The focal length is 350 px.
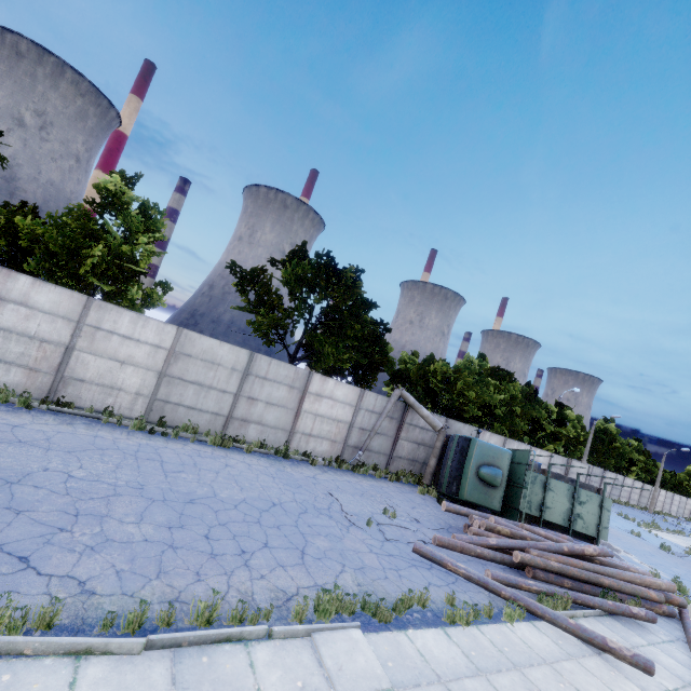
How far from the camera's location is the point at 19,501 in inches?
244

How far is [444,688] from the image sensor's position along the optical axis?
532 cm

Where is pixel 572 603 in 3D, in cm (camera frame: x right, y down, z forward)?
(639, 724, 971)

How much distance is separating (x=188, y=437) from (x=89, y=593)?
8184mm

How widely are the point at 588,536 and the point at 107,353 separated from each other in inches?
910

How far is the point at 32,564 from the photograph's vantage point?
196 inches

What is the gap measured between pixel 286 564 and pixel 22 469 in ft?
19.2

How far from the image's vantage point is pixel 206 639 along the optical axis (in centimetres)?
466

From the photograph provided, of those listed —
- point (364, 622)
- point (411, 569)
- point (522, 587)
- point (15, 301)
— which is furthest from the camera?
point (15, 301)

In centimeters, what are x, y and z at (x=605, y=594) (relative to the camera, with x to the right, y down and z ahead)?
(794, 761, 1056)

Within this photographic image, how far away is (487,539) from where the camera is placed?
1127 cm

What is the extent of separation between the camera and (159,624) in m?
4.70

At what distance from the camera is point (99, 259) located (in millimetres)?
12398

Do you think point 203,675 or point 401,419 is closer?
point 203,675

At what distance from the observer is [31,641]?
380 cm

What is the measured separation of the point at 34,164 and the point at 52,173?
300cm

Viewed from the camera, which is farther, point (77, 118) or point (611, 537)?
point (77, 118)

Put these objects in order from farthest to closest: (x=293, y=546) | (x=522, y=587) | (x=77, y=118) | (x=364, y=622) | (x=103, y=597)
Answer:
(x=77, y=118), (x=522, y=587), (x=293, y=546), (x=364, y=622), (x=103, y=597)

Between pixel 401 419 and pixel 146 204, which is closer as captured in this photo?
pixel 146 204

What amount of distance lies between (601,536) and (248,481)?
57.6 feet

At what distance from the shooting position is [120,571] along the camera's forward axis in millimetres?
5395

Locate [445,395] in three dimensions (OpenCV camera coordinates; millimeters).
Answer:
(6694, 3365, 23156)

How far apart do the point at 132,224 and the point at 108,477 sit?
9.35m
